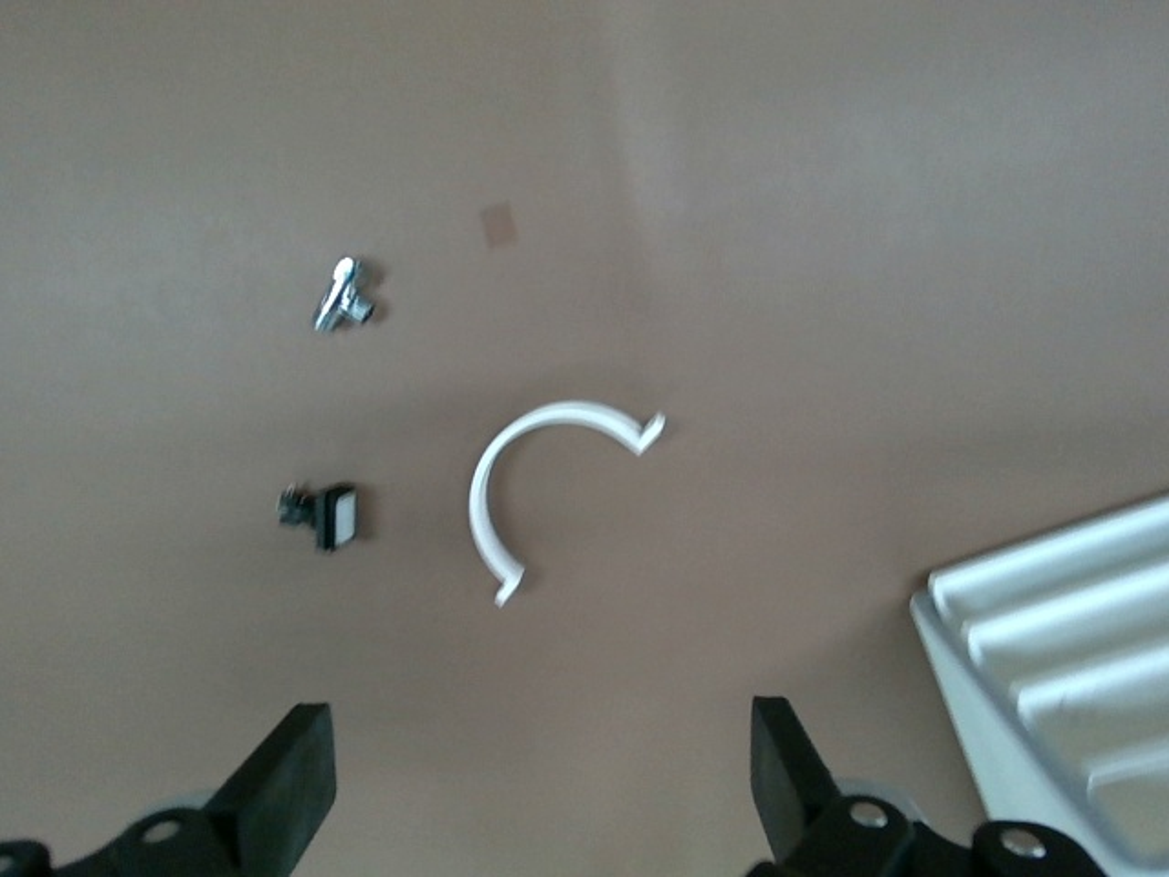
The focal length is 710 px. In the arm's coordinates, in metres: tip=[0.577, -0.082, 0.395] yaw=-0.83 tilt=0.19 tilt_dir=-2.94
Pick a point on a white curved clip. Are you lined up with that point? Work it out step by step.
White curved clip: at (594, 415)
Going straight down, the gripper lands at: (626, 399)
Offset right in the picture ≈ -0.024 m
Offset up in the picture ≈ -0.011 m
Picture right, in the arm's axes = (cos(yaw), sin(yaw)) = (cos(-0.83), sin(-0.83)) = (0.675, -0.738)
Picture up, in the arm's axes = (-sin(yaw), cos(yaw)) = (0.738, 0.675)
Move = offset right × picture right + offset up × picture up = -0.024 × (0.675, -0.738) + (-0.011) × (0.738, 0.675) = (-0.024, 0.010) m
New position = tip + move = (0.577, -0.082) + (-0.024, 0.010) = (0.553, -0.072) m
Length of the move = √((-0.024)² + 0.010²) = 0.026 m
Lined up (within 0.02 m)? 0.026 ≥ 0.02, so no
